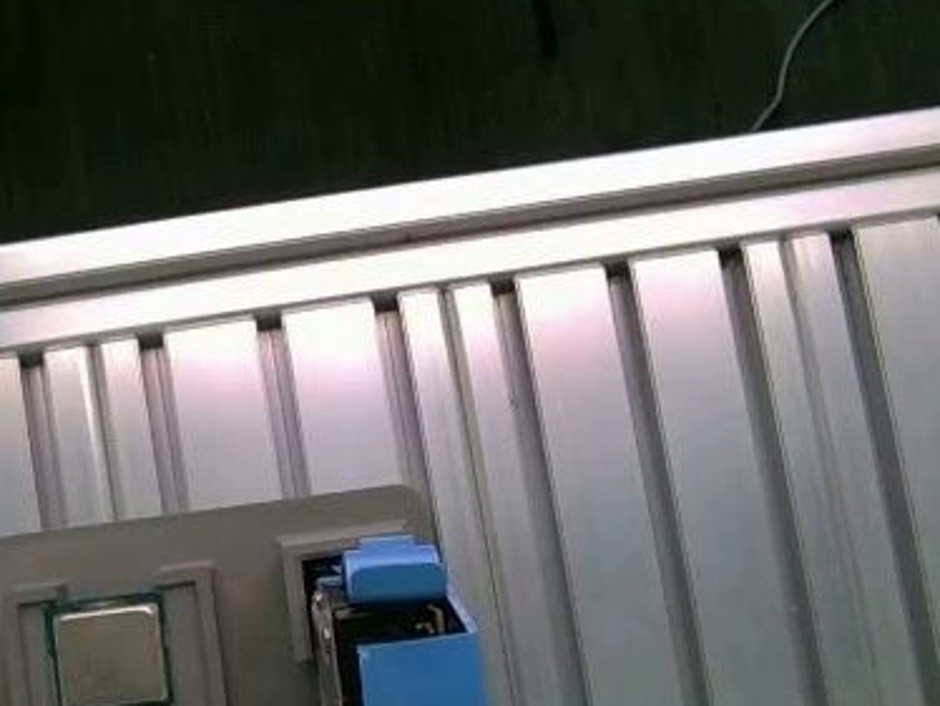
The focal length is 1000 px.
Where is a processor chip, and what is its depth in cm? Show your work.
Pixel: (109, 651)
Opposite edges: (53, 665), (168, 652)
Span in the image = √((168 − 53)² + (665 − 652)²) = 116 px
Physical span ≈ 3.5 cm
Distance from the camera = focal length × physical span / span in the image = 1000 × 3.5 / 116 = 30.2 cm
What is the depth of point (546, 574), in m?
0.325
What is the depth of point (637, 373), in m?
0.338
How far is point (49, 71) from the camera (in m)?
1.153
